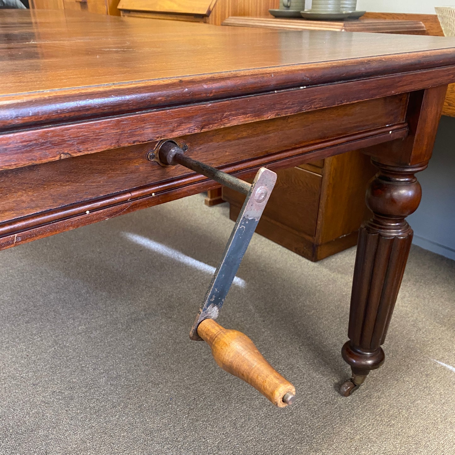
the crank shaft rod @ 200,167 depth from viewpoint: 0.814 metres.
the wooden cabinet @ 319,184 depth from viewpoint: 1.857 metres.
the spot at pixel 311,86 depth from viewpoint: 0.911 metres.
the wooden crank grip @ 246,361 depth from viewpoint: 0.741 metres.
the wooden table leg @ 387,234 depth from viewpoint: 1.249 metres.
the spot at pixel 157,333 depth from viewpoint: 1.669 metres.
